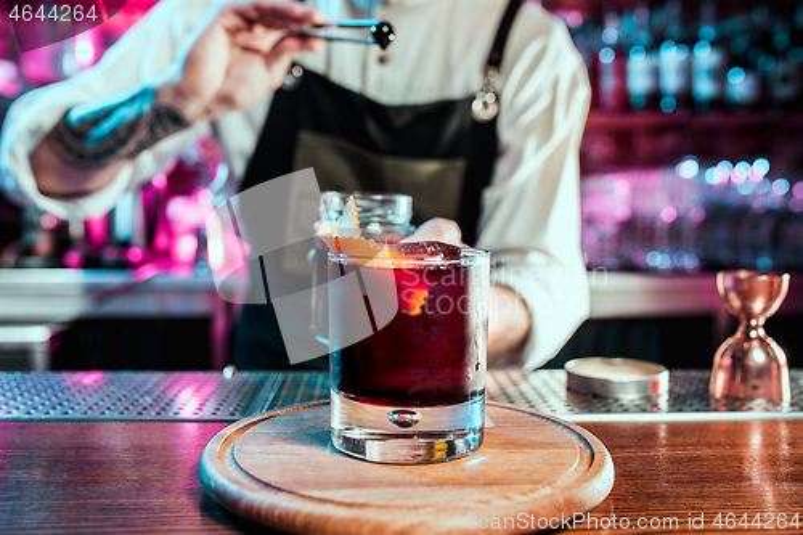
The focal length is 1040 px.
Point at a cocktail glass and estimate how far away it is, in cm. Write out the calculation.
Pixel: (410, 354)
Edges: (400, 463), (419, 243)
Apparent size = √((419 - 400)² + (463 - 243)²) = 221 px
Actual size ≈ 11.4 cm
Distance = focal length · actual size / apparent size = 1040 · 11.4 / 221 = 53.6 cm
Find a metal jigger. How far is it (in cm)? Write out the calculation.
Pixel: (750, 341)
Edges: (750, 399), (752, 272)
Apparent size = √((752 - 750)² + (399 - 272)²) = 127 px
Actual size ≈ 8.3 cm
Distance = focal length · actual size / apparent size = 1040 · 8.3 / 127 = 68.0 cm
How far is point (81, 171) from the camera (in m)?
0.962
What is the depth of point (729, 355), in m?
0.686
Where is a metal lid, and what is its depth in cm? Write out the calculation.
Pixel: (617, 376)
Edges: (566, 373), (668, 379)
Apparent size = √((668 - 566)² + (379 - 373)²) = 102 px
Actual size ≈ 7.0 cm
Distance = focal length · actual size / apparent size = 1040 · 7.0 / 102 = 71.4 cm
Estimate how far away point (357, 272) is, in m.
0.541
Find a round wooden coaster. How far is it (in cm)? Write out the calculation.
Pixel: (405, 497)
Edges: (203, 477), (611, 477)
Apparent size = 611 - 203 = 408 px
Actual size ≈ 19.9 cm
Distance = focal length · actual size / apparent size = 1040 · 19.9 / 408 = 50.7 cm
